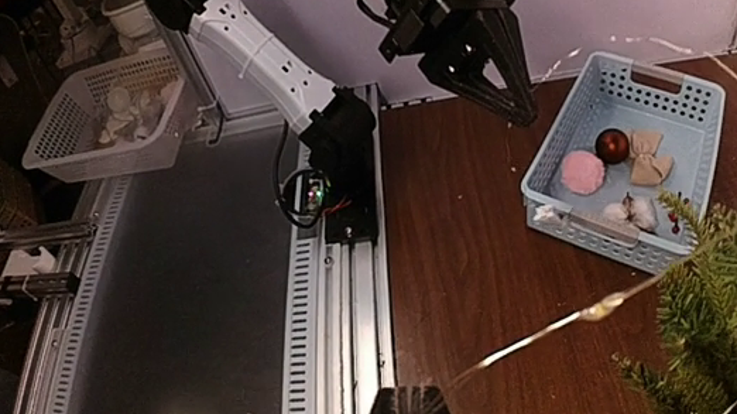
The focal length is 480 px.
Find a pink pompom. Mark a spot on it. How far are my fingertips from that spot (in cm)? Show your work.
Where the fingertips would meet: at (407, 410), depth ≈ 9.2 cm
Pink pompom: at (582, 167), depth ≈ 57.8 cm
Forward = object depth - fingertip depth = 57.8 - 9.2 = 48.6 cm
Right of the fingertips ≈ 23.0 cm
Down from the fingertips ≈ -3.7 cm
Straight-line distance = √(forward² + right² + down²) = √(48.6² + 23.0² + (-3.7)²) = 53.9 cm
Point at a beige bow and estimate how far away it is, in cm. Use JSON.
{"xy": [651, 170], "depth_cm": 57.6}
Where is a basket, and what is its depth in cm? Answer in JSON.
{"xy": [76, 136], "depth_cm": 82.9}
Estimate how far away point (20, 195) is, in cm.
102.9
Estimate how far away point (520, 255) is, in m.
0.55
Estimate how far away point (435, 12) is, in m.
0.29
